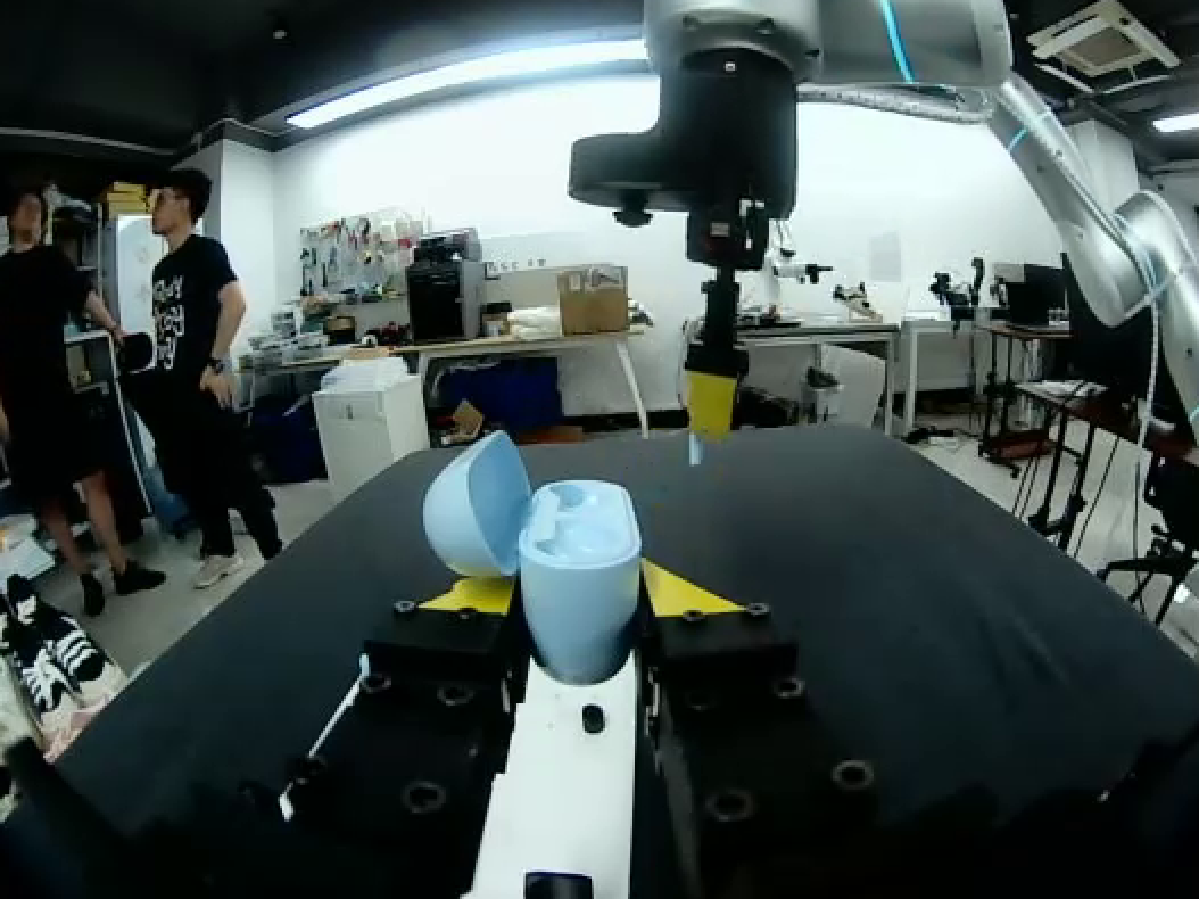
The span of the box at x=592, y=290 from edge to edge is 1.1 feet.
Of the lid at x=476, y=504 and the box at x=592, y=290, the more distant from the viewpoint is the box.
